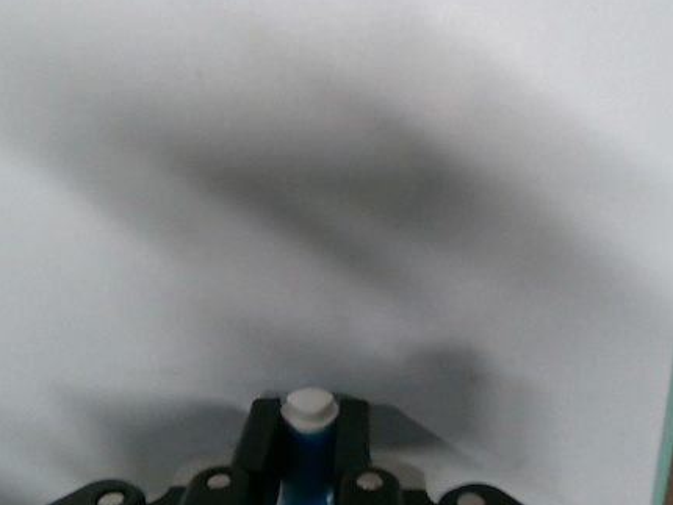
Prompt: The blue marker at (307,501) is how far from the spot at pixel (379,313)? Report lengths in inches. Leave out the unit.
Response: 1.9

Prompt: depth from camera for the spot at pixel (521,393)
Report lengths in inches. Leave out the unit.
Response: 6.5

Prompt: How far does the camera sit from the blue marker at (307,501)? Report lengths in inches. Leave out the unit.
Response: 6.0

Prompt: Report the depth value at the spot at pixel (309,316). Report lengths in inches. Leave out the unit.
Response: 6.3

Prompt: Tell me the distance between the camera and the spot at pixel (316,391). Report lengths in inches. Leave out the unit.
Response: 6.2

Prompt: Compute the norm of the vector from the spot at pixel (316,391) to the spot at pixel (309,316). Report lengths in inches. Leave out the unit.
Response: 0.8

